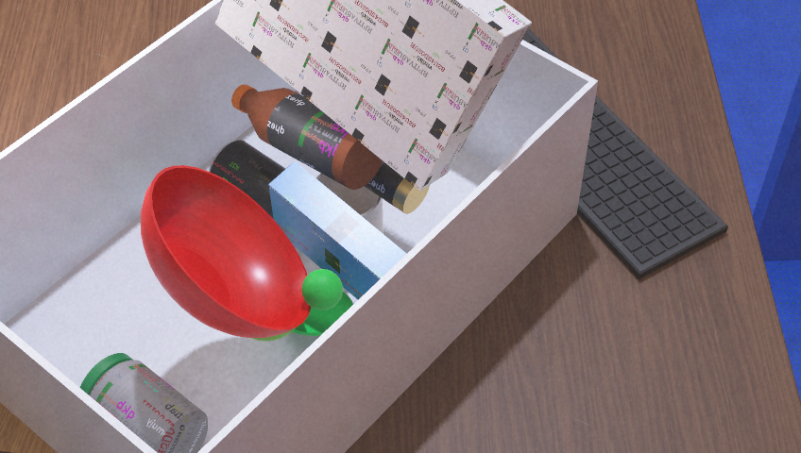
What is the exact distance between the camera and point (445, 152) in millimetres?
1252

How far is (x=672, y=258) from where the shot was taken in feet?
4.667

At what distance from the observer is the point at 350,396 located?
1218 millimetres

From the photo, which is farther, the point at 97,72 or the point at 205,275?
the point at 97,72

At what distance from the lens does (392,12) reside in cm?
121.0

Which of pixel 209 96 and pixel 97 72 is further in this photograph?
pixel 97 72

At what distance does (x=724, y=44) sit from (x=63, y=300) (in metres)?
1.973

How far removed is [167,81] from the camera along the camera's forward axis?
4.554ft

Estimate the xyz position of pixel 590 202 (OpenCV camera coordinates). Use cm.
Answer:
(22.3, -2.8, 146.5)

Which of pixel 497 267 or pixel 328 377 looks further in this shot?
pixel 497 267

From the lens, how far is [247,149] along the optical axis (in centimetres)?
145.6

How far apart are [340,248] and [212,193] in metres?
0.140

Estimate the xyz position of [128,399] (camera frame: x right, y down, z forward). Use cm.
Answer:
(-26.7, 17.1, 123.2)

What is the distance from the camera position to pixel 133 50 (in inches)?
65.25

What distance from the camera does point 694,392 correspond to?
1323mm

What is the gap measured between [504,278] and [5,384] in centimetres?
54.0

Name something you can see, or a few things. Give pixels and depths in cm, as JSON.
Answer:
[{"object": "bowl", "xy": [221, 255], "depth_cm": 126.0}, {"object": "box", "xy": [387, 67], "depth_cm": 123.8}]

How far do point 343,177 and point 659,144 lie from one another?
1.473 feet
